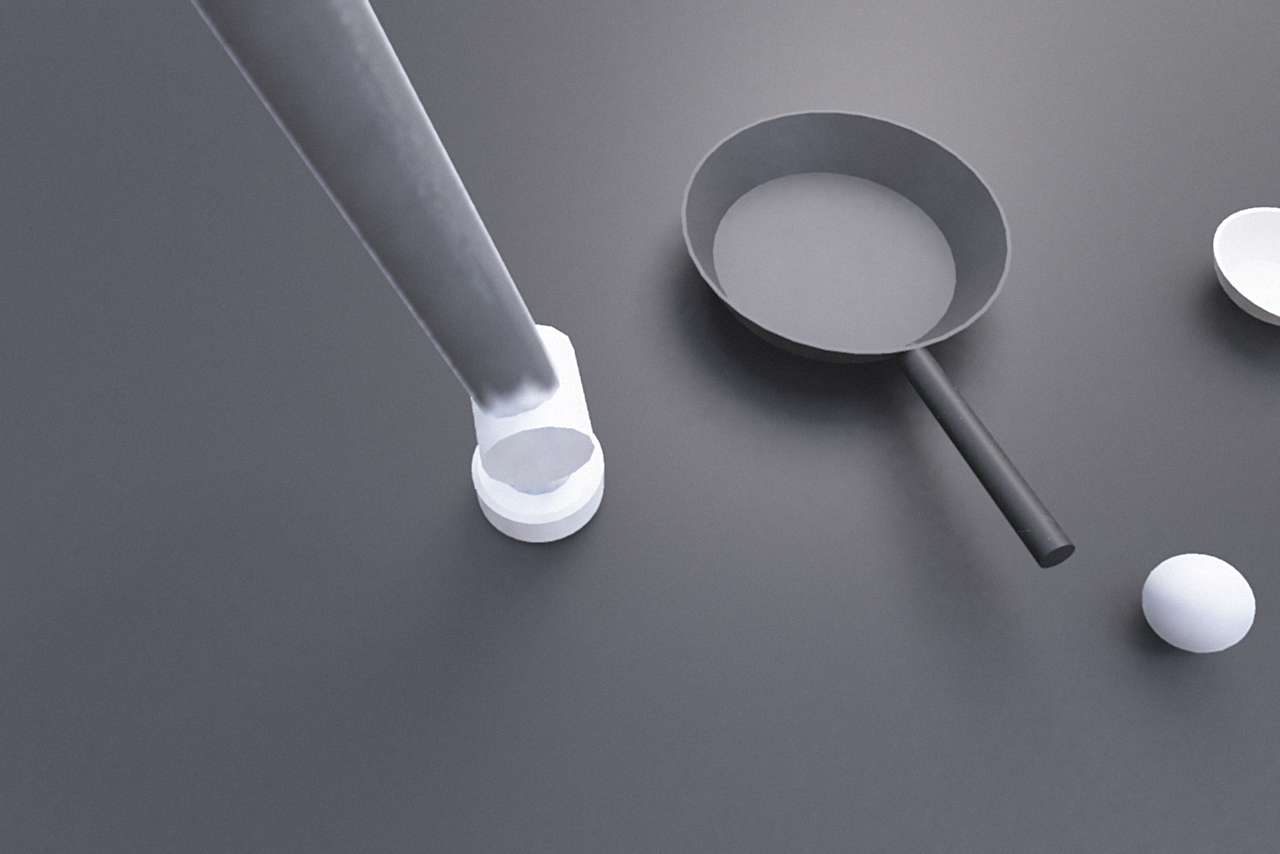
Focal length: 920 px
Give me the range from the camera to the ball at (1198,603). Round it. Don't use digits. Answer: fifty-two centimetres
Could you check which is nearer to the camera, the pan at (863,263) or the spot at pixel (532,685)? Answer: the spot at pixel (532,685)
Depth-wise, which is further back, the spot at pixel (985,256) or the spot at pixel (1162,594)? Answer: the spot at pixel (985,256)
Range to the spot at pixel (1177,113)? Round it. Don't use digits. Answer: eighty-one centimetres
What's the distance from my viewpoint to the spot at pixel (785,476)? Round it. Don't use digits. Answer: sixty-one centimetres
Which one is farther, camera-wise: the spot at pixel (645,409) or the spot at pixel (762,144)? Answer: the spot at pixel (762,144)
